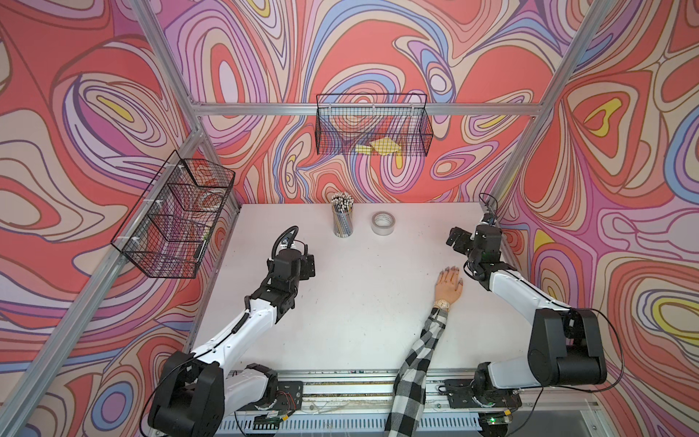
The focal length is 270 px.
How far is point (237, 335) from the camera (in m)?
0.493
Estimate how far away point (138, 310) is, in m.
0.700
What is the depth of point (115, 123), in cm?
63.4
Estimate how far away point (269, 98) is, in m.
0.908
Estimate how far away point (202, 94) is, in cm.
88.4
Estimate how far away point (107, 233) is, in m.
0.593
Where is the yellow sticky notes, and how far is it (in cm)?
(383, 146), 93.2 cm
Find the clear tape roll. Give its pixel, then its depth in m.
(382, 223), 1.151 m
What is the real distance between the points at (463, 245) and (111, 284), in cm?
90.6
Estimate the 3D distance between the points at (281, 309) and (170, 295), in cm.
45.9
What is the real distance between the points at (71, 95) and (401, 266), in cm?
98.0
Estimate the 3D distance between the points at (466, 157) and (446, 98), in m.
0.273
